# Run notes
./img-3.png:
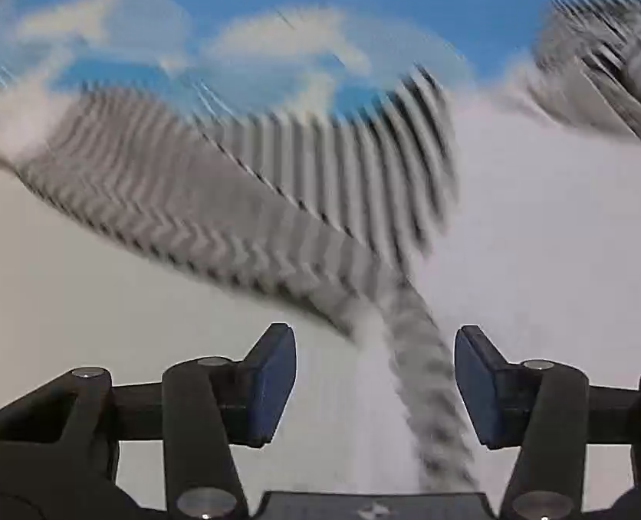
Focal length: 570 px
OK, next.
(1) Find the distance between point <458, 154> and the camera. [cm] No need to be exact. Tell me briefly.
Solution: Depth: 43 centimetres.
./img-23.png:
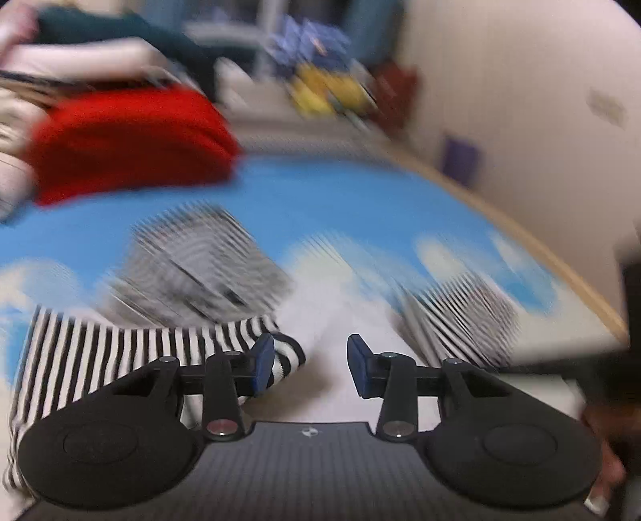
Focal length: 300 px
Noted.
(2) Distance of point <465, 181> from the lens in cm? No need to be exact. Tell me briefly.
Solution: 128 centimetres.
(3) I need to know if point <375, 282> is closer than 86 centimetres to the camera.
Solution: yes
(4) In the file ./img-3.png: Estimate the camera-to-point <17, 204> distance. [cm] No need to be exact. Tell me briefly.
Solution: The depth is 42 centimetres.
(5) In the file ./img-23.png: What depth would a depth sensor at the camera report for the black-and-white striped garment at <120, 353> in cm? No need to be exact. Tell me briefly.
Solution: The depth is 29 centimetres.
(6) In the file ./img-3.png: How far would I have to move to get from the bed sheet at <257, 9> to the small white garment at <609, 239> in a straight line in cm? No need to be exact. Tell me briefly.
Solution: Just about 48 centimetres.
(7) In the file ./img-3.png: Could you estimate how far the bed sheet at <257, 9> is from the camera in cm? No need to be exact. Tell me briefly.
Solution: Around 63 centimetres.
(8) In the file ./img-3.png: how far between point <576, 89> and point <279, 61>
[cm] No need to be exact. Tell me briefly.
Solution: I'd say 29 centimetres.
